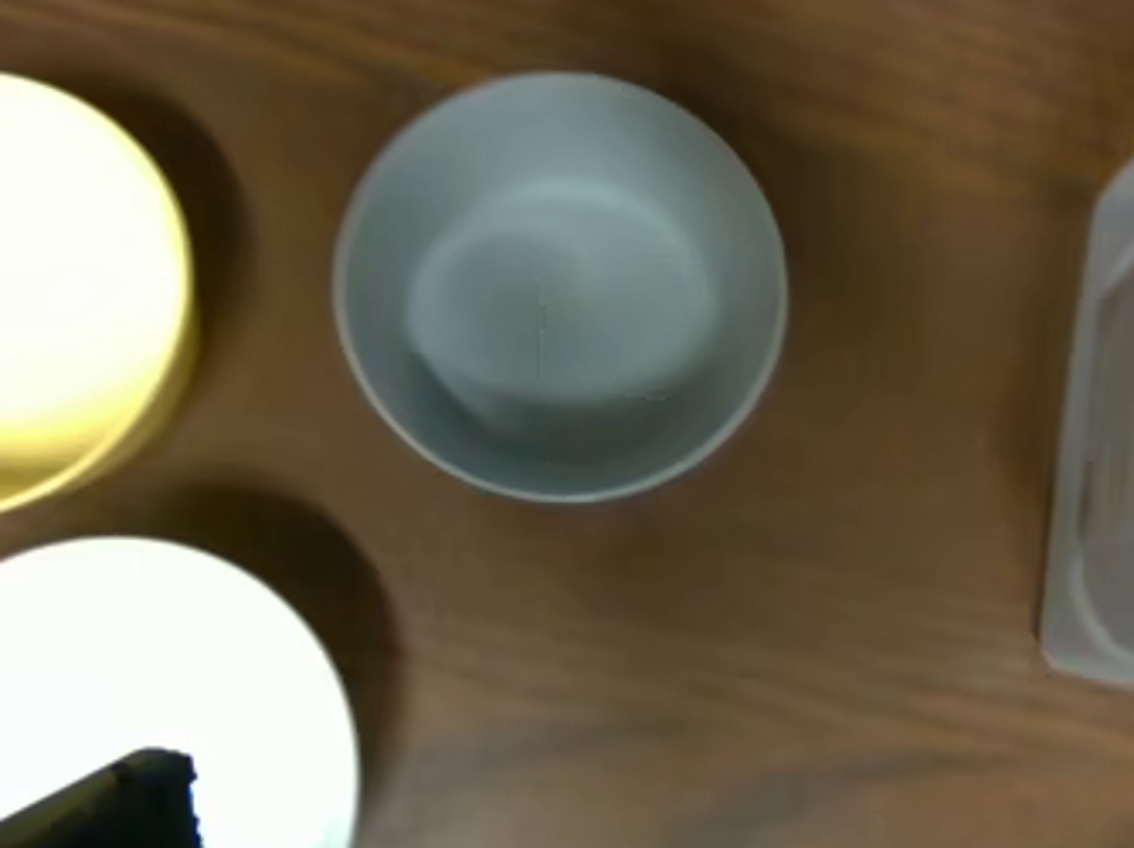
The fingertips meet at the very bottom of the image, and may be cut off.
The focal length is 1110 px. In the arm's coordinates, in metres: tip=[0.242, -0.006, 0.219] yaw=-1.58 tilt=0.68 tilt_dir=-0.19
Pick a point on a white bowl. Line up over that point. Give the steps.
White bowl: pixel (110, 646)
Going straight down, the gripper lands at: (588, 707)
Gap right in the picture ≈ -0.131 m
Gap up in the picture ≈ 0.015 m
Picture right, in the arm's axes = (cos(yaw), sin(yaw)) = (cos(-1.58), sin(-1.58)) = (-0.009, -1.000)
Picture up, in the arm's axes = (-sin(yaw), cos(yaw)) = (1.000, -0.009)
Move = gap right * picture right + gap up * picture up = -0.131 * (-0.009, -1.000) + 0.015 * (1.000, -0.009) = (0.016, 0.131) m
Goal = tip + move = (0.242, -0.006) + (0.016, 0.131) = (0.258, 0.125) m
Length of the move = sqrt(0.016^2 + 0.131^2) = 0.132 m
Already lined up (within 0.02 m)? 0.132 >= 0.02, so no
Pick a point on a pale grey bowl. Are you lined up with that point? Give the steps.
Pale grey bowl: pixel (561, 252)
Going straight down, the gripper lands at: (588, 707)
Gap right in the picture ≈ -0.013 m
Gap up in the picture ≈ 0.137 m
Picture right, in the arm's axes = (cos(yaw), sin(yaw)) = (cos(-1.58), sin(-1.58)) = (-0.009, -1.000)
Picture up, in the arm's axes = (-sin(yaw), cos(yaw)) = (1.000, -0.009)
Move = gap right * picture right + gap up * picture up = -0.013 * (-0.009, -1.000) + 0.137 * (1.000, -0.009) = (0.137, 0.012) m
Goal = tip + move = (0.242, -0.006) + (0.137, 0.012) = (0.379, 0.006) m
Length of the move = sqrt(0.137^2 + 0.012^2) = 0.138 m
Lined up (within 0.02 m)? 0.138 >= 0.02, so no
